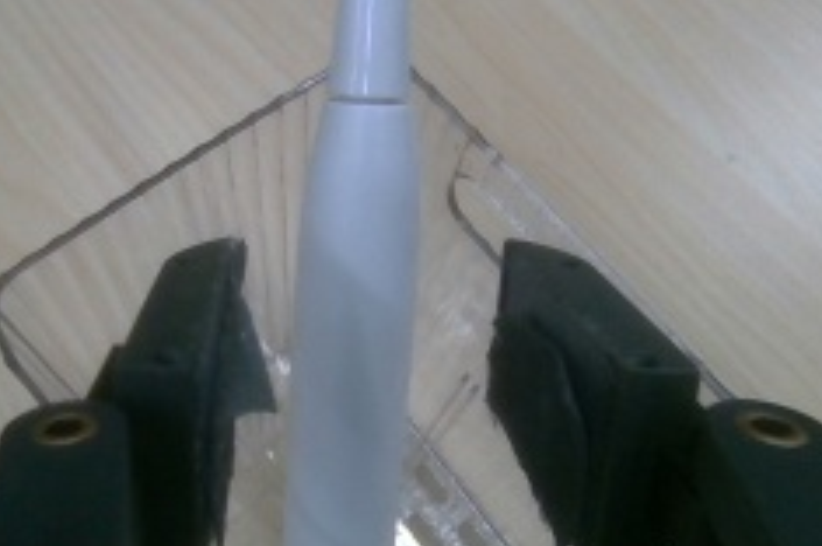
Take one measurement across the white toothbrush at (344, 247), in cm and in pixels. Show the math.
Actual size ≈ 2.1 cm
Opposite edges: (303, 245), (415, 252)
Size in the image = √((415 - 303)² + (252 - 245)²) = 112 px
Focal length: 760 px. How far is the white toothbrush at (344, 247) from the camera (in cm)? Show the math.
Distance = focal length · actual size / size in the image = 760 · 2.1 / 112 = 14.2 cm
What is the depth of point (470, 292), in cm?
16.5
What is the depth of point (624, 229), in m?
0.269
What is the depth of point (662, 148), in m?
0.286
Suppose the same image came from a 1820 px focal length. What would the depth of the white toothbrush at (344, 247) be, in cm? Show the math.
Distance = focal length · actual size / size in the image = 1820 · 2.1 / 112 = 34.1 cm
